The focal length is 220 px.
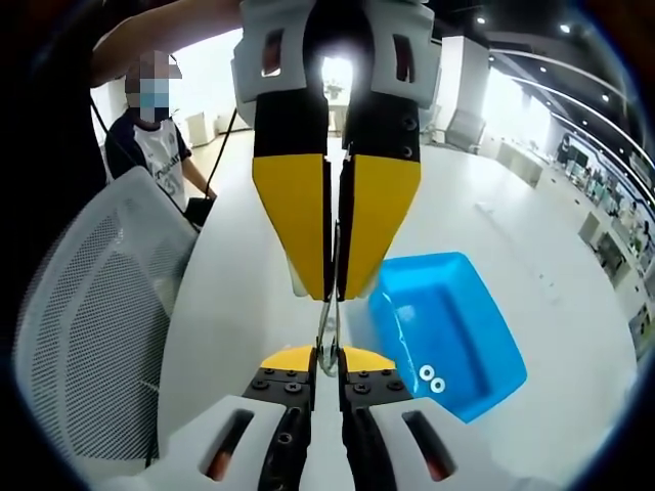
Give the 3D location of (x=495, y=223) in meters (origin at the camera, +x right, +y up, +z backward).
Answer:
(0.360, 0.058, -0.366)

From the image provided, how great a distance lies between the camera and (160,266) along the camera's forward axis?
23.0 cm

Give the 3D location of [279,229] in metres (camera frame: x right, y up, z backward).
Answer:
(-0.015, 0.006, -0.063)

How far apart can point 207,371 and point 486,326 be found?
28.4cm

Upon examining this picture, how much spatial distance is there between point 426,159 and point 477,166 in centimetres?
27.1

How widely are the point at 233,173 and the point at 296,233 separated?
509 millimetres

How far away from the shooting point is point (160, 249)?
235 mm

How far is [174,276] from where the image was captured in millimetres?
251

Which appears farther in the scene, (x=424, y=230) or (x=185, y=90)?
(x=185, y=90)

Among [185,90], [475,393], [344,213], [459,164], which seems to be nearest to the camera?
[344,213]

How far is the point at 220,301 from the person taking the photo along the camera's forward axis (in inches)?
8.77

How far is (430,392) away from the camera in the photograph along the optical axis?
0.503 ft

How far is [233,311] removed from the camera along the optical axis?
0.215 meters

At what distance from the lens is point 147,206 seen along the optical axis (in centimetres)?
21.9

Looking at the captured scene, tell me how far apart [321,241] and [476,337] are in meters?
0.223

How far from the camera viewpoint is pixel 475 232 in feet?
1.106
